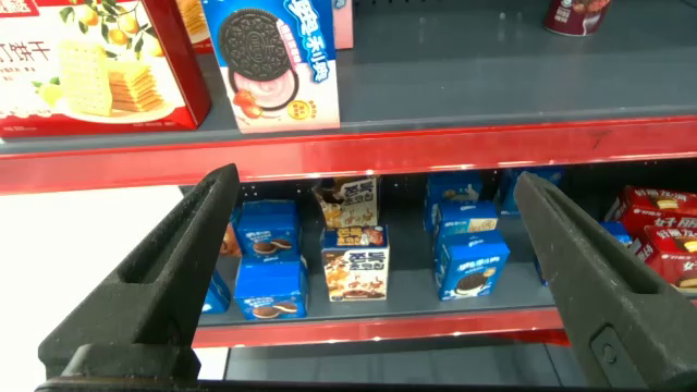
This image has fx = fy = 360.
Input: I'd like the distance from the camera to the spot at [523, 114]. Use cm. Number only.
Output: 32.7
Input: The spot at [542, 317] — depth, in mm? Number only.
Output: 638
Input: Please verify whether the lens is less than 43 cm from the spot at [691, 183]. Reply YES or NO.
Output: NO.
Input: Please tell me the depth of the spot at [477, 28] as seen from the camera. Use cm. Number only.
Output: 45.4
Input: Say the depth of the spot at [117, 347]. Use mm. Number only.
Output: 64
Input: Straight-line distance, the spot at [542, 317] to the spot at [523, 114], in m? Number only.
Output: 0.465
